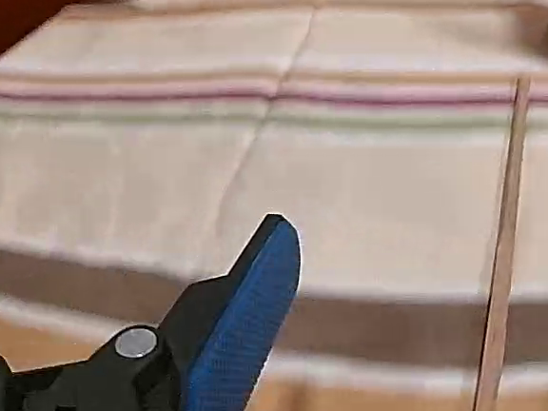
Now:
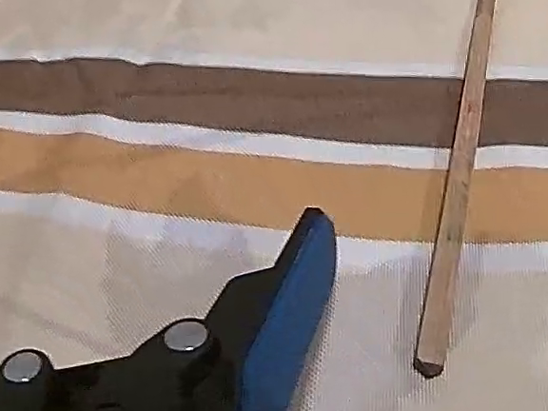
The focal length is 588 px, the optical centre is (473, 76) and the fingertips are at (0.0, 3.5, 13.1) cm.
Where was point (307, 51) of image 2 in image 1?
[339, 270]
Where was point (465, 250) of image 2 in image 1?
out of view
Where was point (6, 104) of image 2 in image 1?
[54, 306]
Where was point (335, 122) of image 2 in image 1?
[366, 344]
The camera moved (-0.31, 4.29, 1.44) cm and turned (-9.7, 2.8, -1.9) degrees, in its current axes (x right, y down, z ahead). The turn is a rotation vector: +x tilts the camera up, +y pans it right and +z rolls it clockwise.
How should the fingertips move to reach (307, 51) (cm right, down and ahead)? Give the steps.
Match in image 1: (339, 270)
Lens distortion: too large to triangulate
Estimated depth ≈ 19.6 cm
Right of the camera ≈ -5.7 cm
Down from the camera ≈ -0.8 cm
Offset = (right, down, depth) - fingertips = (-5.7, -0.8, 19.6) - (0.0, 3.5, 13.1) = (-5.7, -4.3, 6.5) cm
Between the fingers? no
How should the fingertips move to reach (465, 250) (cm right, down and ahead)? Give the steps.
Match in image 1: out of view, so can't triangulate
Estimated depth ≈ 14.3 cm
Right of the camera ≈ -0.2 cm
Down from the camera ≈ 4.4 cm
Offset = (right, down, depth) - fingertips = (-0.2, 4.4, 14.3) - (0.0, 3.5, 13.1) = (-0.2, 0.9, 1.2) cm
Between the fingers? maybe
